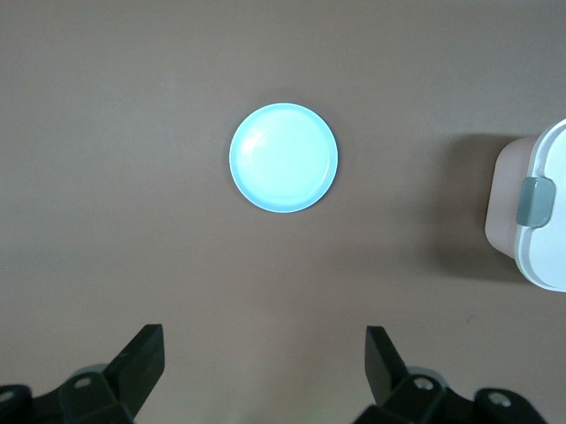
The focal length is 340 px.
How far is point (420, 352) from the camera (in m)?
0.646
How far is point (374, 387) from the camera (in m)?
0.135
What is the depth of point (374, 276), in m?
0.628
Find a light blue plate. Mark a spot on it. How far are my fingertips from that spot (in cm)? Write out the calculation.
Where the fingertips would meet: at (264, 345), depth ~ 16.4 cm
Light blue plate: at (284, 152), depth ~ 59.4 cm
Forward = object depth - fingertip depth = 59.4 - 16.4 = 43.0 cm
Right of the fingertips ~ 0.8 cm
Down from the fingertips ~ -17.2 cm
Straight-line distance = sqrt(forward**2 + right**2 + down**2) = sqrt(43.0**2 + 0.8**2 + (-17.2)**2) = 46.3 cm
